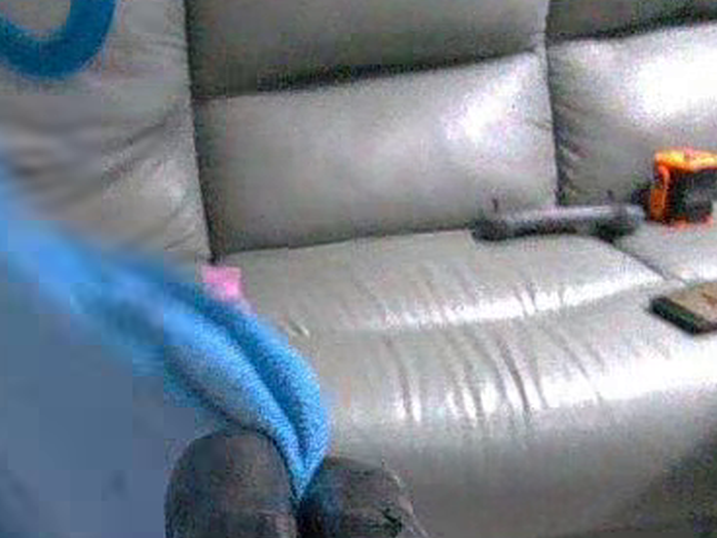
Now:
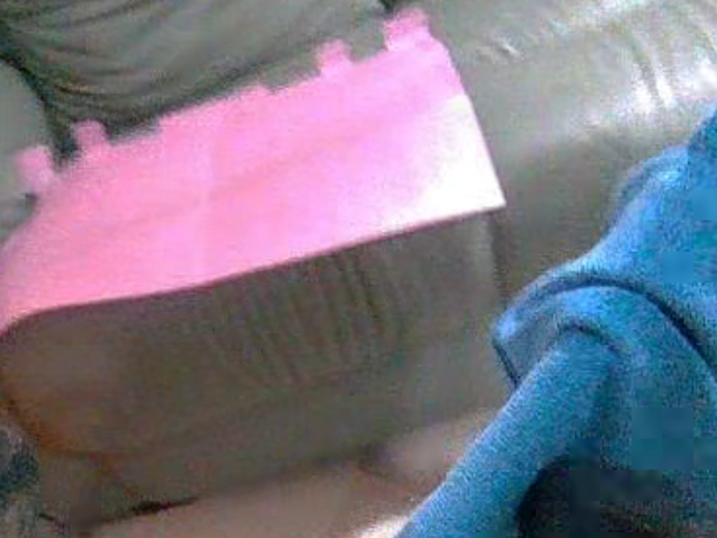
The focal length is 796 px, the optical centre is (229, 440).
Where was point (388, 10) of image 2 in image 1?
[213, 258]
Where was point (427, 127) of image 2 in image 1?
hidden
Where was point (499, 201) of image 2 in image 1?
hidden
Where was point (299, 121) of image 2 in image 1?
hidden
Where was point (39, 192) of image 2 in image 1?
out of view
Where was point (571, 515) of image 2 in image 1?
on the gripper
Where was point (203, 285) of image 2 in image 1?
out of view
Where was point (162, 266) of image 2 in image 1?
out of view
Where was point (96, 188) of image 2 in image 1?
out of view
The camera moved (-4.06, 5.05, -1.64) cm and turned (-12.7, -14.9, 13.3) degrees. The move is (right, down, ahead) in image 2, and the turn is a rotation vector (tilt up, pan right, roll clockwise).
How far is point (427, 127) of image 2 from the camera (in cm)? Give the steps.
Same point in image 1: hidden, so can't triangulate
Estimated depth ~ 77.7 cm
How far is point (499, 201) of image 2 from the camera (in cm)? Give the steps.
Same point in image 1: hidden, so can't triangulate
Estimated depth ~ 68.9 cm
